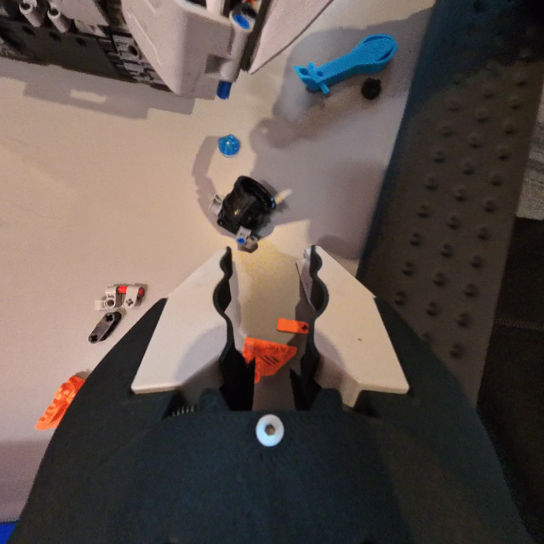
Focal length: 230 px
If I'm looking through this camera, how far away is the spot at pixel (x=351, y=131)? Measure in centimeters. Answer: 18.6 cm.
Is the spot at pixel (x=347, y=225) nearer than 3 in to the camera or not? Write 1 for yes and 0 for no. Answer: 0
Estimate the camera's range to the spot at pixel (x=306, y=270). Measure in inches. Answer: 6.7 in.
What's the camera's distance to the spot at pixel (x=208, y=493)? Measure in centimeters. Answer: 4.1 cm.
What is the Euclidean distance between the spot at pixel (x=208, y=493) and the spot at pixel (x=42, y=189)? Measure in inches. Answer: 8.9 in.
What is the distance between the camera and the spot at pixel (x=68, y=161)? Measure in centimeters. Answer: 17.0 cm.
